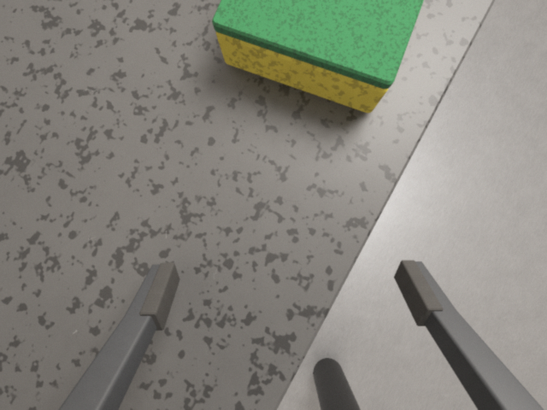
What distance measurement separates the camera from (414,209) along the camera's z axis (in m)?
0.833

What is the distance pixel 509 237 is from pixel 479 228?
0.315 ft

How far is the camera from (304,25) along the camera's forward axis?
123 millimetres

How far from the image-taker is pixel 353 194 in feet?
0.473

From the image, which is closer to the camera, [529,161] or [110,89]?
[110,89]

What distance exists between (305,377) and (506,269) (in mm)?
701

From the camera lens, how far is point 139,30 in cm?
16.0

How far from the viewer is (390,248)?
821mm

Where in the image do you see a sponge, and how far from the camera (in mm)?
[320, 43], 122 mm

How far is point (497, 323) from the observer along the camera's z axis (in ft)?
2.576

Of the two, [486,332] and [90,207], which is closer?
[90,207]

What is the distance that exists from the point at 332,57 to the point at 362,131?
4.5 centimetres

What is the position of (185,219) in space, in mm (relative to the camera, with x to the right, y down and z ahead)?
(-49, 8, 146)

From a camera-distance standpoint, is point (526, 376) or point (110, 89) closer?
point (110, 89)

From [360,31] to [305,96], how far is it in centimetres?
4.1

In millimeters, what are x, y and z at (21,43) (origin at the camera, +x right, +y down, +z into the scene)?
(-156, -100, 162)

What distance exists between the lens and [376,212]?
0.143m

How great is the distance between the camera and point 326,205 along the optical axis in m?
0.144
